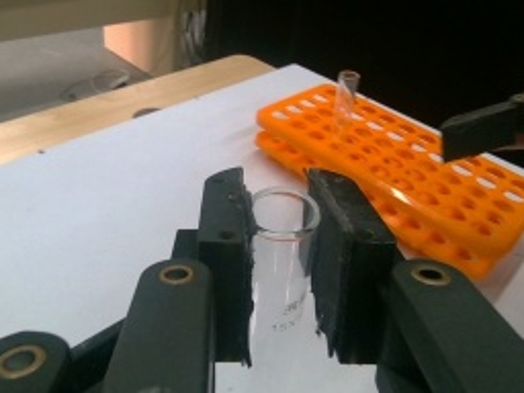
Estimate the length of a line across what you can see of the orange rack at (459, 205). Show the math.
Real size ≈ 24.1 cm
Opposite edges: (263, 108), (517, 238)
Size in the image = √((517 - 263)² + (238 - 108)²) = 285 px
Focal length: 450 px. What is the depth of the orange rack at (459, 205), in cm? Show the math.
Depth = focal length · real size / size in the image = 450 · 24.1 / 285 = 38.1 cm
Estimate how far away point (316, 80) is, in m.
0.62
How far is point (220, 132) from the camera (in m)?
0.49
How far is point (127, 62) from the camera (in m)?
2.17
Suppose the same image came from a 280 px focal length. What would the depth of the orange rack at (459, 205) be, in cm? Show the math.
Depth = focal length · real size / size in the image = 280 · 24.1 / 285 = 23.7 cm
